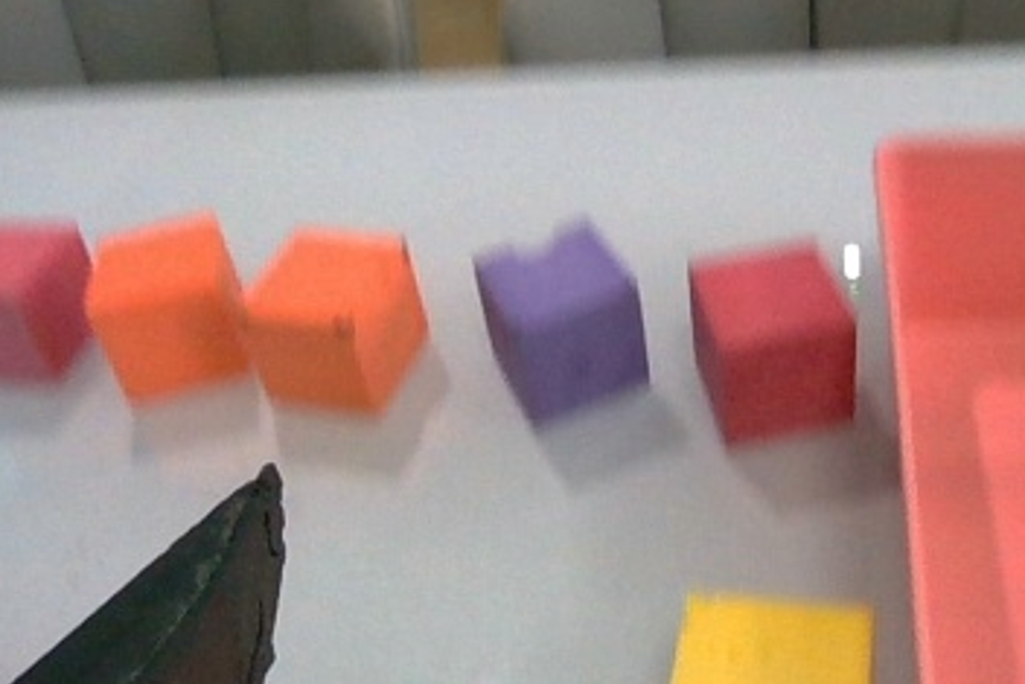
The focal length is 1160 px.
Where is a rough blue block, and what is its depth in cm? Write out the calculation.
Location: (566, 321)
Endpoints: (543, 250), (593, 402)
Span in the image = sqrt((593 - 543)^2 + (402 - 250)^2) = 160 px
Actual span ≈ 7.4 cm
Depth = focal length * actual span / span in the image = 1160 * 7.4 / 160 = 53.6 cm
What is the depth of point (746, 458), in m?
0.509
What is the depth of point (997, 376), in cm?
52.9
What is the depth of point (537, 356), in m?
0.508
